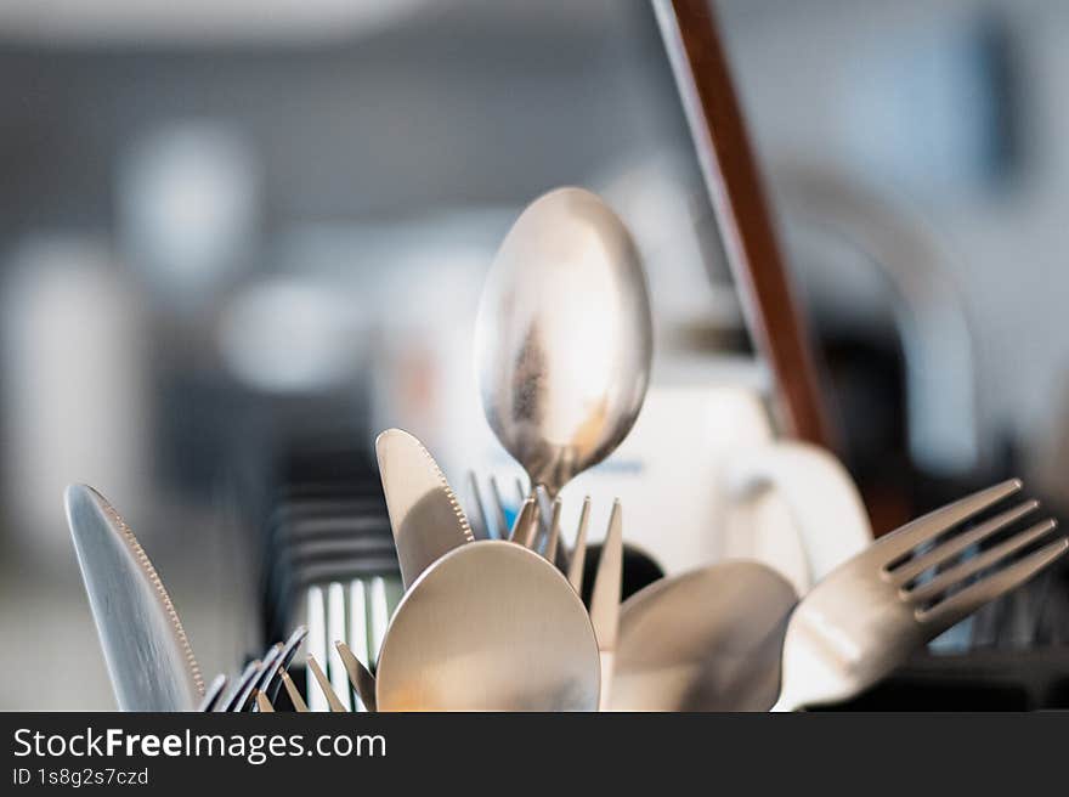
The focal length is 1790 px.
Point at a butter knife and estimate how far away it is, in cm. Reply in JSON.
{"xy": [130, 611], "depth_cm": 37.3}
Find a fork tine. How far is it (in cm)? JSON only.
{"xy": [959, 544], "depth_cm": 42.0}
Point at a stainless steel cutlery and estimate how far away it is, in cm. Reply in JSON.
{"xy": [563, 337], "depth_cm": 44.2}
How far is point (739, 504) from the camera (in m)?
0.554
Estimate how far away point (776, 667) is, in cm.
42.3
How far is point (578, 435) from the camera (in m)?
0.442
